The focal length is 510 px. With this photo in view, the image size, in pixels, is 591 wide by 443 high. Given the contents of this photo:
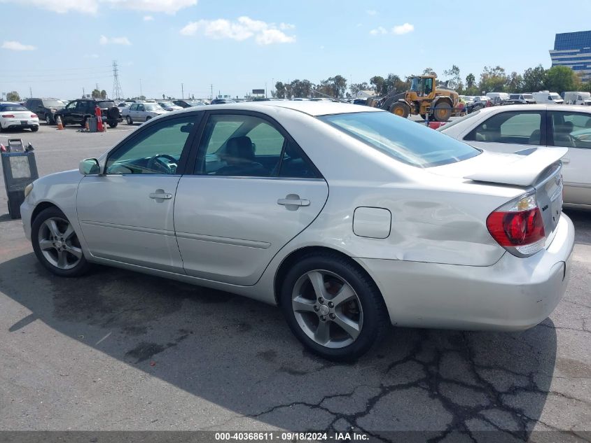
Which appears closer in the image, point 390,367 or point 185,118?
point 390,367

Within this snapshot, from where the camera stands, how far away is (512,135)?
655 cm

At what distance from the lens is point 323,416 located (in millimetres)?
2731

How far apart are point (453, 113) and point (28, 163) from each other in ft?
96.6

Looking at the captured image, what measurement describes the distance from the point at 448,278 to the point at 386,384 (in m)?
0.76

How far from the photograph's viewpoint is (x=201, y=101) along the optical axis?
51.1 m

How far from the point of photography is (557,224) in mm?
3290

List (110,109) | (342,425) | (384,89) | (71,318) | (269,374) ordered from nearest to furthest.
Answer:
(342,425), (269,374), (71,318), (110,109), (384,89)

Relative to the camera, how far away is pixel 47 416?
278cm

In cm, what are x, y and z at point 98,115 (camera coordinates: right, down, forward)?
(-1005, -539, 2585)

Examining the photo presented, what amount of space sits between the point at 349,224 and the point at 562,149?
1874mm

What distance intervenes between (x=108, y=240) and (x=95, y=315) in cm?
64

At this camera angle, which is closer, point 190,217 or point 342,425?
point 342,425

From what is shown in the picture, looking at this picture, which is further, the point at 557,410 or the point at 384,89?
the point at 384,89

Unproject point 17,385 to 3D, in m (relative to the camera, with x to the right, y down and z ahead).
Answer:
(-1.69, 1.00, 3.08)

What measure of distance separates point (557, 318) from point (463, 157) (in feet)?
4.78

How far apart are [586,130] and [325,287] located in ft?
15.9

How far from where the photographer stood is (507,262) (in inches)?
106

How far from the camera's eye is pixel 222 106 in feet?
12.7

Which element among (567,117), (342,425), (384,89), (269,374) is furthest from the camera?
(384,89)

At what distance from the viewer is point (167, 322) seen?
12.8ft

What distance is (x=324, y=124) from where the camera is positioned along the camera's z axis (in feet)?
11.0

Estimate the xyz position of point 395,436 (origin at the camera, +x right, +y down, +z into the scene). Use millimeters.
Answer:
(507, 1084, 2559)
